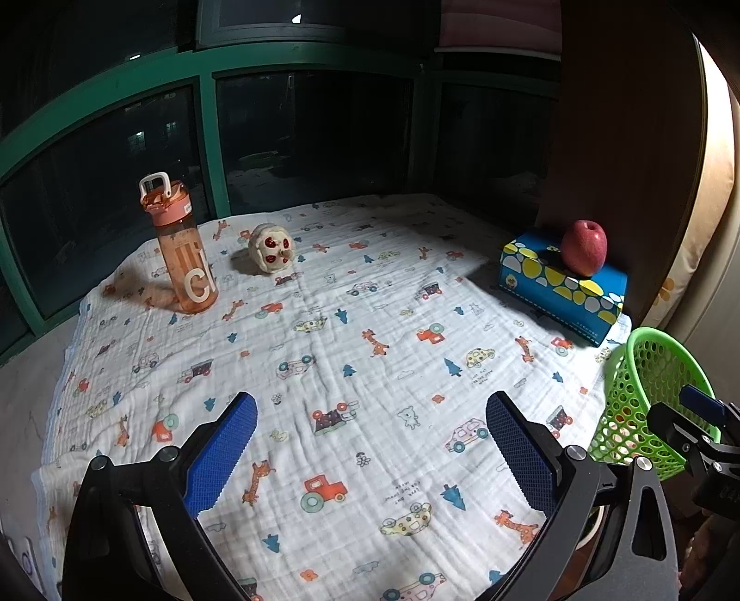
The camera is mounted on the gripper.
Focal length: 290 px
(1) I'd like the distance from the camera to the surface at (x=302, y=243). In centimeters, please.
Solution: 58.7
(2) Please determine whether the surface at (x=470, y=242) is closer to the camera than the surface at (x=382, y=315). (Y/N)
Solution: N.
(3) What depth does the camera see the surface at (x=424, y=377) at (centimeters)?
Solution: 32.9
